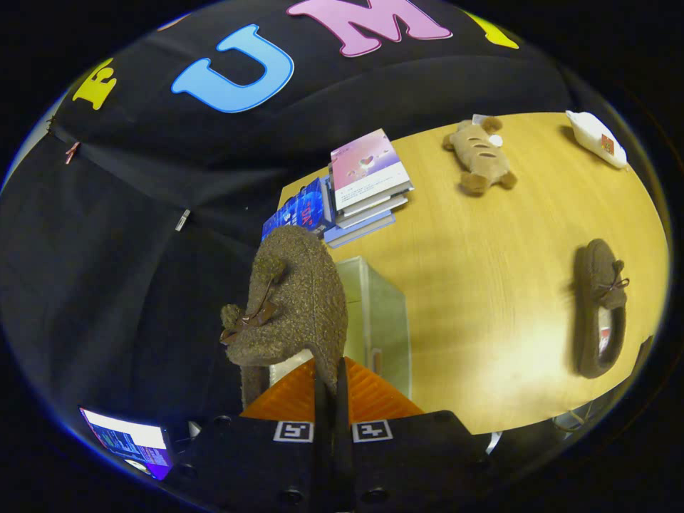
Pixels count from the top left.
I'd like the distance from the camera to the tabletop at 484,300. Give it in inches.
Answer:
12.8
How far back from the lens is the storage box at 378,321 (inches)?
Answer:
10.2
ok so the point at 309,382 and the point at 437,325, which one is further away from the camera in this shot
Answer:
point at 437,325
What depth would a depth sensor at the camera report for the tan plush toy at 479,156 (inches)?
Answer:
14.3
how far apart the tan plush toy at 479,156 and the storage box at 378,321
Give it in inches.
Answer:
15.9
Please report the distance between the lens and the point at 509,333. Give it in inches.
Answer:
10.9
Give me the depth of the point at 439,177. Give it in inches.
Answer:
18.9
What's farther from the viewpoint: the point at 479,115 or the point at 449,368?
Answer:
point at 479,115
